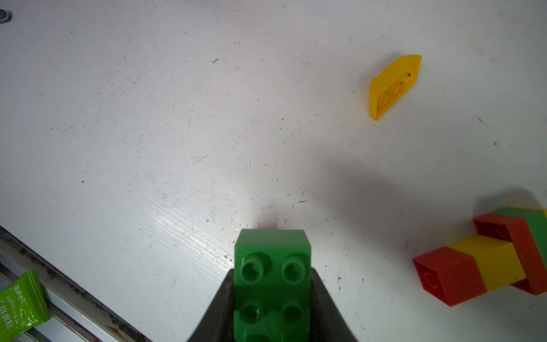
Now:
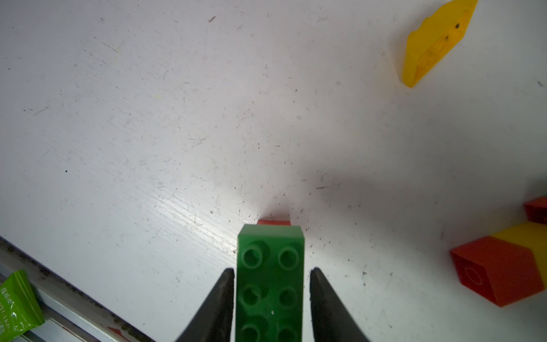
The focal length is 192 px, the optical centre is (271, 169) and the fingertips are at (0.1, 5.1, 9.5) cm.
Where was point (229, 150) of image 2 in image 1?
[225, 167]
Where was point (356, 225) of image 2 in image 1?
[332, 235]
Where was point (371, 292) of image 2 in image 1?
[345, 296]
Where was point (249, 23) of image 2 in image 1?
[245, 64]
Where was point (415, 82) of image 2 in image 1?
[379, 117]
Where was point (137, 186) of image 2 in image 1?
[144, 196]
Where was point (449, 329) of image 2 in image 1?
[414, 330]
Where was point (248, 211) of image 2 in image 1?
[239, 220]
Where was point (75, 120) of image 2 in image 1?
[94, 138]
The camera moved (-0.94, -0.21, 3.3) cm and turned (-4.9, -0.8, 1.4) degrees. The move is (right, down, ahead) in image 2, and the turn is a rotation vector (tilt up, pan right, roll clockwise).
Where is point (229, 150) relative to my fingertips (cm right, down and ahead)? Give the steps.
In image 1: (225, 167)
Lens distortion: small
With the camera's turn undone = (225, 167) rotated by (4.9, 0.8, -1.4) degrees = (227, 152)
Shift in x = 227 - 229 = -2 px, too small to triangulate
Estimated depth ≈ 18.9 cm
Right of the camera ≈ -4.2 cm
Down from the camera ≈ -1.7 cm
From the fingertips = (right, down, depth) - fingertips = (-4.2, -1.7, 18.9) - (0.1, 5.1, 9.5) = (-4.3, -6.8, 9.4) cm
Between the fingers? no
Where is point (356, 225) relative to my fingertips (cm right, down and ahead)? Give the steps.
In image 1: (332, 235)
Lens distortion: small
With the camera's turn undone = (332, 235) rotated by (4.9, 0.8, -1.4) degrees = (335, 216)
Shift in x = 335 - 356 = -21 px
Pixels from centre = 335 - 271 = 64 px
Depth = (focal length × move right - pixels from centre × move ahead) / shift = (192 × (-0.94) - 64 × 3.3) / (-21) = (-180.48 - 211.2) / (-21) = -391.68 / (-21) = 18.7 cm
Right of the camera ≈ 8.2 cm
Down from the camera ≈ 5.1 cm
From the fingertips = (right, down, depth) - fingertips = (8.2, 5.1, 18.7) - (0.1, 5.1, 9.5) = (8.1, 0.0, 9.2) cm
Between the fingers? no
